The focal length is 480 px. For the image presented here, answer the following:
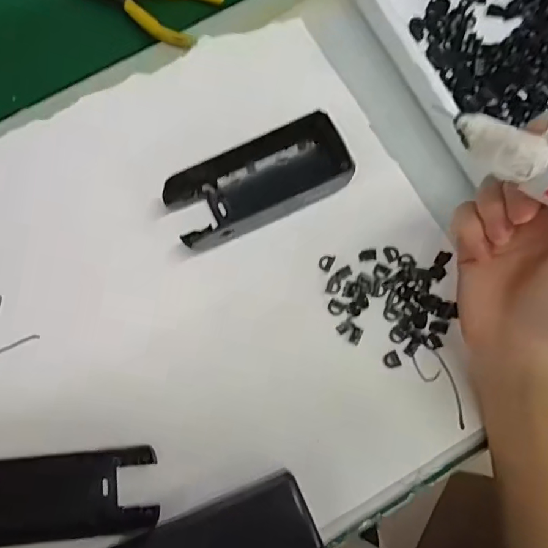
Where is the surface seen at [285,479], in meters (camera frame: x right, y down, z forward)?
(0.005, 0.110, 0.246)

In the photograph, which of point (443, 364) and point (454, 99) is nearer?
point (443, 364)

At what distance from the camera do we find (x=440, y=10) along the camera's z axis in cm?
34.9

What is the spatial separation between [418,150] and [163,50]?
18.8 centimetres

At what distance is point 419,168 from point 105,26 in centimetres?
28.7

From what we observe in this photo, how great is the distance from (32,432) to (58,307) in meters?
0.081

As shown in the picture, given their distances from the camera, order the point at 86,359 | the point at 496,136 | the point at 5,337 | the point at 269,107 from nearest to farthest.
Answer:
the point at 496,136
the point at 5,337
the point at 86,359
the point at 269,107

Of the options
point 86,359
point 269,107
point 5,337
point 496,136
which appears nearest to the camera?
point 496,136

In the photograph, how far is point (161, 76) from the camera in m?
0.323

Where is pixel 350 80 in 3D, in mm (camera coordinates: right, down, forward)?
(48, -129, 347)

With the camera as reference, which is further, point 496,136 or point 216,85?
point 216,85

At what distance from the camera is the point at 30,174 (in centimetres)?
29.8

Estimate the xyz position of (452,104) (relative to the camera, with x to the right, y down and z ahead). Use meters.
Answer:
(0.109, -0.104, 0.329)

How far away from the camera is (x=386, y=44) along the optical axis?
1.133 feet

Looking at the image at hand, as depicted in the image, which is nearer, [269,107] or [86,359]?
[86,359]

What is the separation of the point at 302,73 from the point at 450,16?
0.331 feet

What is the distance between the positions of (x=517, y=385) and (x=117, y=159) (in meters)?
0.274

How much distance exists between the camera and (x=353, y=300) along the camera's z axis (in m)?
0.295

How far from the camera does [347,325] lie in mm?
292

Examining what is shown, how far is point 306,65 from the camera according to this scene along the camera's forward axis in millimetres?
348

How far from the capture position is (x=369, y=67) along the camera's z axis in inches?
13.71

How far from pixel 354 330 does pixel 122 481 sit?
161mm

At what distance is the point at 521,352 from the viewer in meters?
0.249
